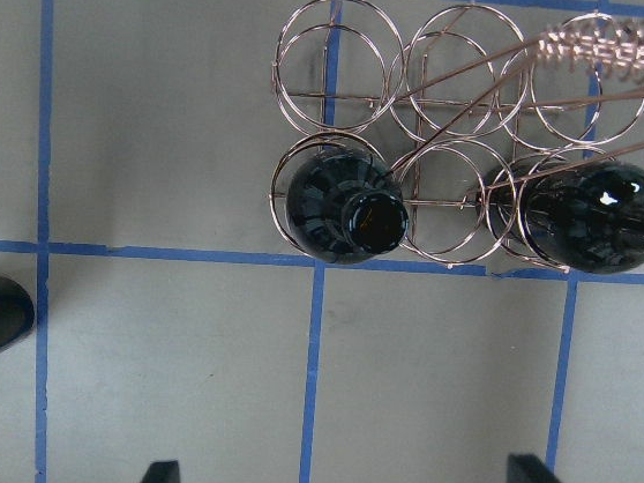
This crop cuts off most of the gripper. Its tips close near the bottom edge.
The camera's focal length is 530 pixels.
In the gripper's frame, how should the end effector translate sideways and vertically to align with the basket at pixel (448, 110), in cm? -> Right: 11.8 cm; up: 17.1 cm
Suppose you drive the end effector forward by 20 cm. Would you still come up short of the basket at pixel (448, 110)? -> Yes
